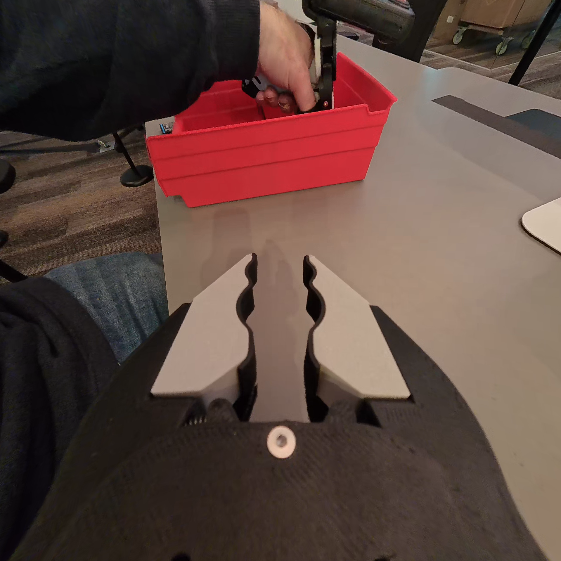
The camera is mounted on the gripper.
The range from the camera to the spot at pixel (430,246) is 27 cm.
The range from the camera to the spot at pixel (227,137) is 26 cm.
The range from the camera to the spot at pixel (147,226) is 141 cm.
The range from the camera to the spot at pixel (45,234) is 144 cm.
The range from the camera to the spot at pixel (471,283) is 24 cm.
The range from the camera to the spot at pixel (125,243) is 135 cm.
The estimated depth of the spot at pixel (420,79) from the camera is 57 cm.
